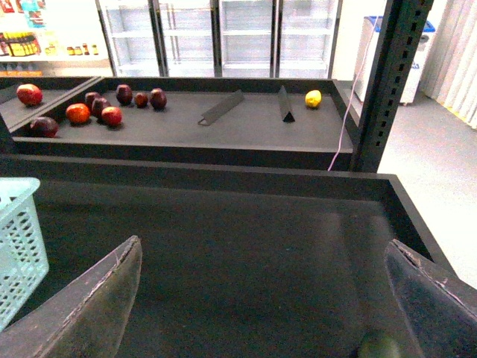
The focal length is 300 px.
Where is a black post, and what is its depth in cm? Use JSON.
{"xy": [405, 18], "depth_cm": 57.1}
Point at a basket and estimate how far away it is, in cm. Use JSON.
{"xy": [24, 262], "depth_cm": 47.8}
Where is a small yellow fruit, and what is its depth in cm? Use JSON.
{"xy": [314, 96], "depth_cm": 133.7}
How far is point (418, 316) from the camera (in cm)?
8.4
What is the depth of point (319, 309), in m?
0.518
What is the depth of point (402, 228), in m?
0.636
